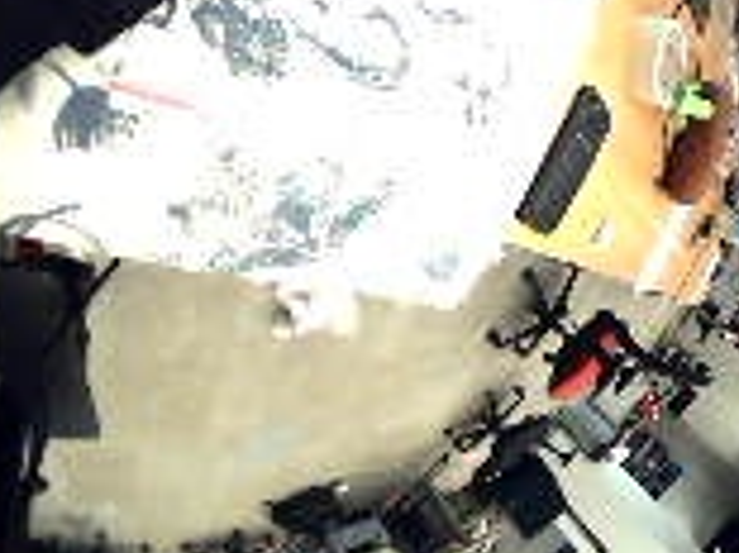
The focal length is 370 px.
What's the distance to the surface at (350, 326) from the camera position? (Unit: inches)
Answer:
The z-distance from the camera to the surface at (350, 326) is 58.6 inches.
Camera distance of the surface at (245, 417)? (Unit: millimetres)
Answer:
The range from the camera to the surface at (245, 417) is 1718 millimetres.
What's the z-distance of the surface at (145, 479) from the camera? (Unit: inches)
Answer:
The surface at (145, 479) is at a depth of 64.8 inches.
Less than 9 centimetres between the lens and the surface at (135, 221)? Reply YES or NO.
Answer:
NO
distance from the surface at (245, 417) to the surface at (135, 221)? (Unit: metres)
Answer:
A straight line from the surface at (245, 417) to the surface at (135, 221) would be 1.771 metres long.
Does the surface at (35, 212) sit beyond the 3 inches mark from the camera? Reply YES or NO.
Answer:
YES
